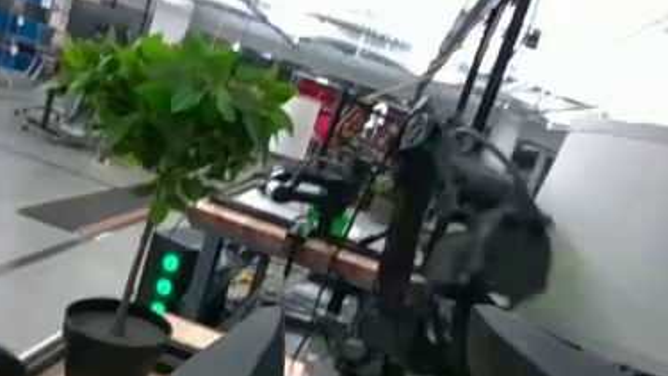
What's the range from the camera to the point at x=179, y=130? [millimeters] 566 millimeters
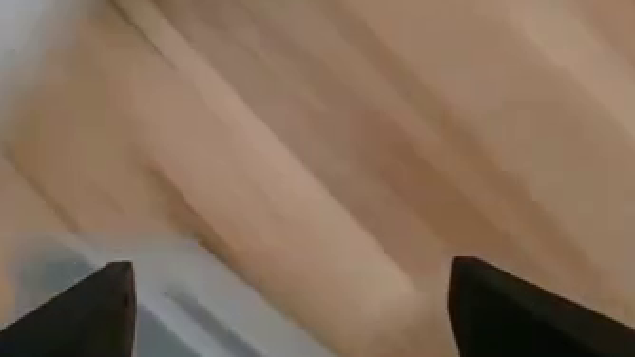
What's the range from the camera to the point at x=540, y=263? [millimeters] 226 millimeters
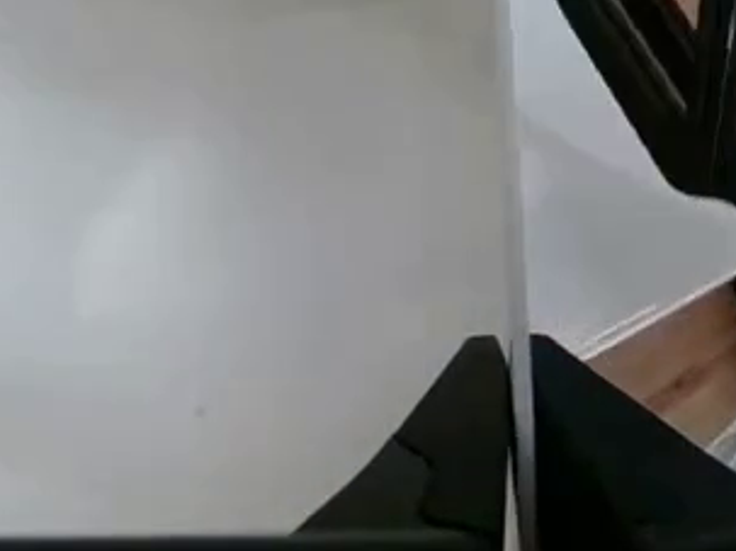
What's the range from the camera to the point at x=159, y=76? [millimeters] 237 millimeters
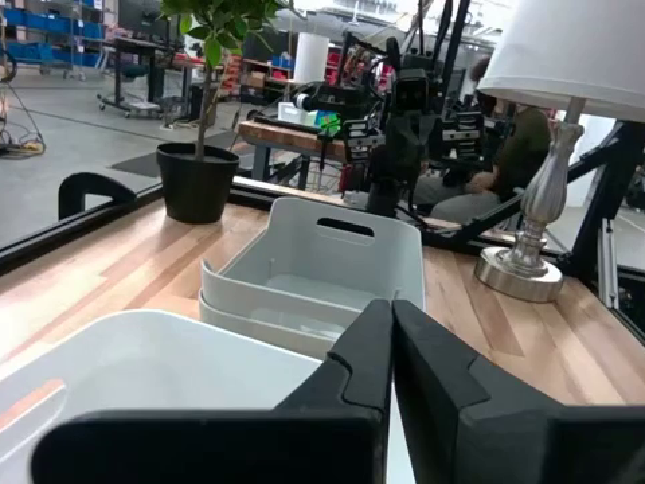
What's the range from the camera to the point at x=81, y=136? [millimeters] 4688 millimeters
